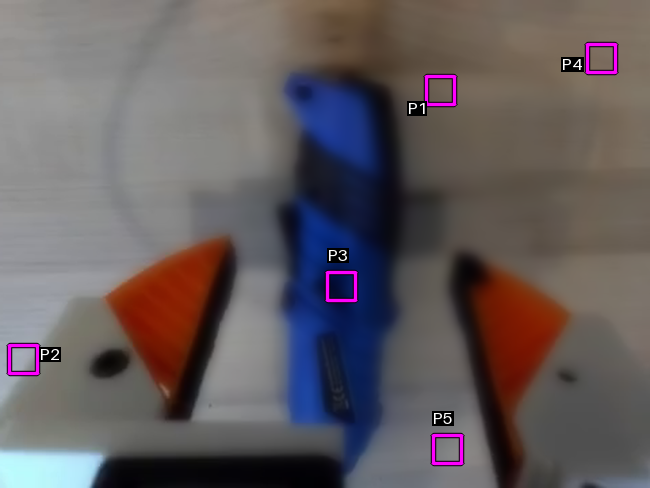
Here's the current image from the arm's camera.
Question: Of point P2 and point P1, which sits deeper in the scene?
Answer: point P2

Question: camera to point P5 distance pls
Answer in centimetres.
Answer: 30.5

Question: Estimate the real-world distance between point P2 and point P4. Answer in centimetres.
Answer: 32.7

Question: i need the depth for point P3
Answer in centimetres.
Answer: 21.6

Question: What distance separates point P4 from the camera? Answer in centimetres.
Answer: 22.1

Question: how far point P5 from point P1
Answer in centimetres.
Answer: 21.4

